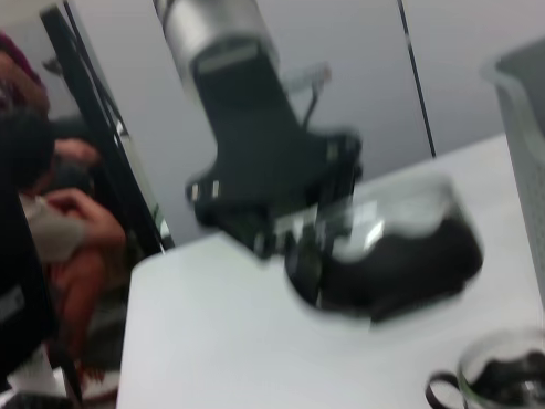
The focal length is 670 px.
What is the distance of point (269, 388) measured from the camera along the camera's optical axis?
1.693 feet

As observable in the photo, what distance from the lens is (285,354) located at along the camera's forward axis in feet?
1.805

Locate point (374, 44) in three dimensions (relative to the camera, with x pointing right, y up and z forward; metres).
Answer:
(0.130, 0.204, 0.870)

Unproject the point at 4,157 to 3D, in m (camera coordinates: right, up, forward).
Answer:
(-0.342, 0.060, 0.859)

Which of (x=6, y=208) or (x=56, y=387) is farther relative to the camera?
(x=56, y=387)

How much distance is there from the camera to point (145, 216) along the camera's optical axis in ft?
4.179

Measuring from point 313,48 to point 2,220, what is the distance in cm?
45.8

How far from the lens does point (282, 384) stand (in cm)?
51.7

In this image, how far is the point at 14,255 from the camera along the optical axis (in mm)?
892

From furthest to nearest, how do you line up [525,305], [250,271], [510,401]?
[250,271] > [525,305] > [510,401]

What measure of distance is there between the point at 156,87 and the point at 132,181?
0.413 meters

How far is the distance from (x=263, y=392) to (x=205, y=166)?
0.444 m

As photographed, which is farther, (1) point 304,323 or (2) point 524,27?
(2) point 524,27

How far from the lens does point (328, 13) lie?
0.852 meters

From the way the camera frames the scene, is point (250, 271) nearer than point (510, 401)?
No

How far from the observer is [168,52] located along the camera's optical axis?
845 mm

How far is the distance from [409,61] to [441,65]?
0.141ft

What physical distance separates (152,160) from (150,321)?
283 millimetres

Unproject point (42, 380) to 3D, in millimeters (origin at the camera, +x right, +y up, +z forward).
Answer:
(-345, -265, 999)

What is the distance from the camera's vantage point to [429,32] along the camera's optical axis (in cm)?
87.1

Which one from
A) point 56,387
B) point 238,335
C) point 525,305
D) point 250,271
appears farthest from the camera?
point 56,387

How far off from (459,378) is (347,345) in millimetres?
152

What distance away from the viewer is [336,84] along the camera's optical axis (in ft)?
2.898
